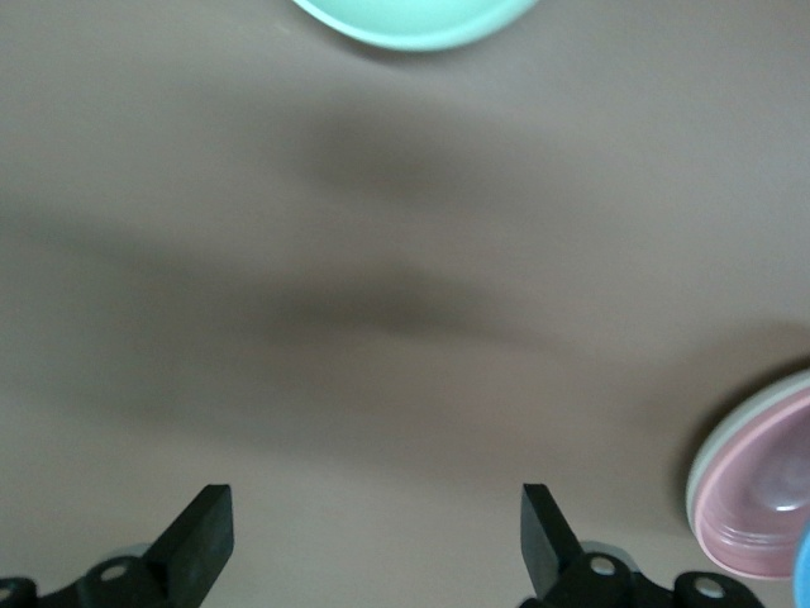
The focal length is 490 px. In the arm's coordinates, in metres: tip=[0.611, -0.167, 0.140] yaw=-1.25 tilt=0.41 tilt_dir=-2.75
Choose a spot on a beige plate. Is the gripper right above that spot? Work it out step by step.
Beige plate: at (710, 462)
Going straight down, the gripper lands at: (382, 296)
Error right in the image ≈ 0.215 m
Error up in the image ≈ -0.116 m
Image right, in the arm's axes = (cos(yaw), sin(yaw)) = (cos(-1.25), sin(-1.25)) = (0.315, -0.949)
Image up, in the arm's axes = (-sin(yaw), cos(yaw)) = (0.949, 0.315)
Move = error right × image right + error up × image up = 0.215 × (0.315, -0.949) + (-0.116) × (0.949, 0.315) = (-0.042, -0.241) m
Goal = tip + move = (0.611, -0.167) + (-0.042, -0.241) = (0.569, -0.408) m
Length of the move = √((-0.042)² + (-0.241)²) = 0.245 m
Lined up (within 0.02 m)? 0.245 ≥ 0.02, so no
